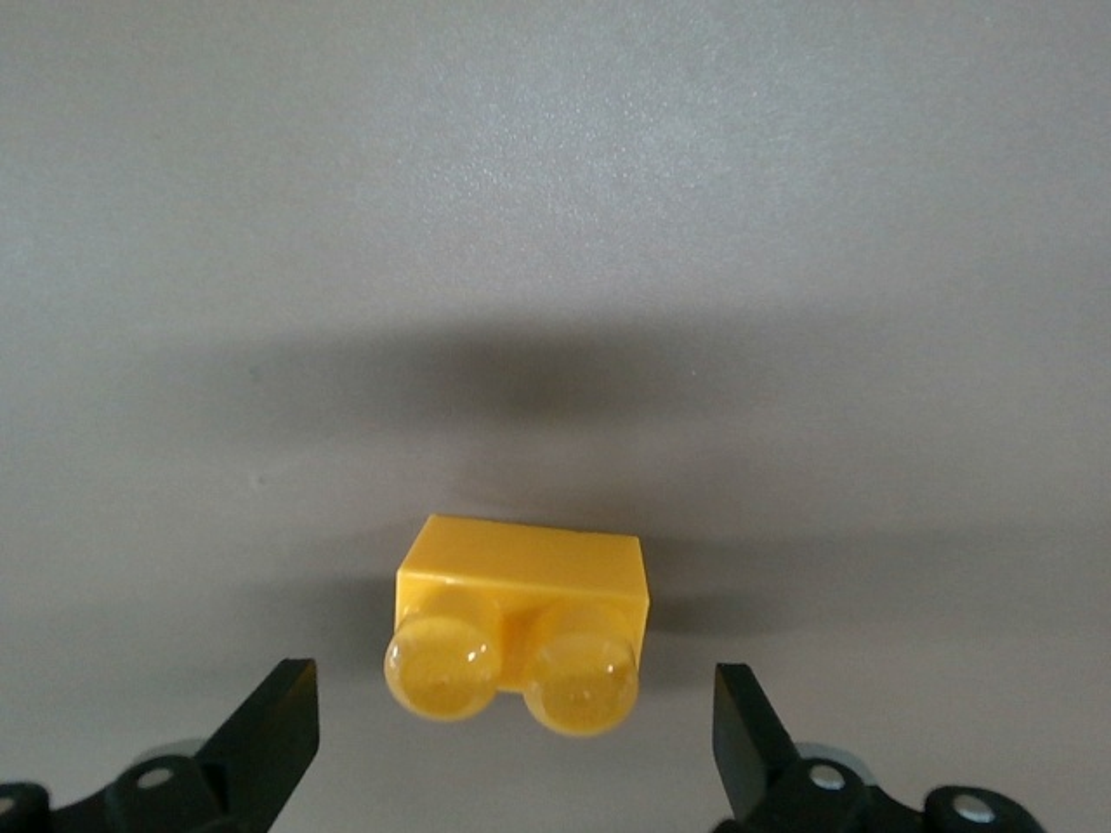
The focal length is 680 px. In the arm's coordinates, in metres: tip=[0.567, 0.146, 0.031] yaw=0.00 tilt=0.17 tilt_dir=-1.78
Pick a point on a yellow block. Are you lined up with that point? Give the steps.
Yellow block: pixel (533, 611)
Going straight down, the gripper lands at: (518, 678)
Error right in the image ~ 0.004 m
Error up in the image ~ 0.016 m
Image right, in the arm's axes = (cos(yaw), sin(yaw)) = (cos(0.00), sin(0.00)) = (1.000, 0.000)
Image up, in the arm's axes = (-sin(yaw), cos(yaw)) = (0.000, 1.000)
Move = error right * image right + error up * image up = 0.004 * (1.000, 0.000) + 0.016 * (0.000, 1.000) = (0.004, 0.016) m
Goal = tip + move = (0.567, 0.146) + (0.004, 0.016) = (0.571, 0.162) m
Length of the move = sqrt(0.004**2 + 0.016**2) = 0.016 m
Lined up (within 0.02 m)? 0.016 < 0.02, so yes
